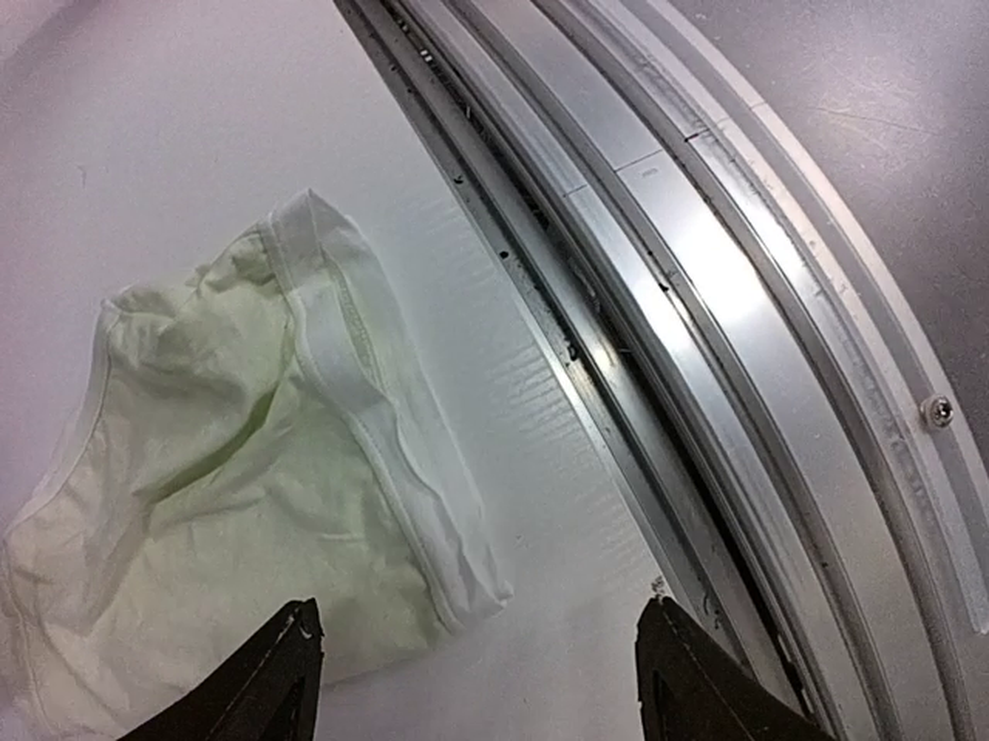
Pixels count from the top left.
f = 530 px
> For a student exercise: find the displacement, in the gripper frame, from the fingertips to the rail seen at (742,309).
Right: 7.8 cm, then up: 4.0 cm, then forward: 7.5 cm
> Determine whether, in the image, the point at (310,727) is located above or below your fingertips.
Below
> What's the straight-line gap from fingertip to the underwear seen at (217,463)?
About 10.9 cm
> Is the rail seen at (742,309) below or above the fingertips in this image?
Above
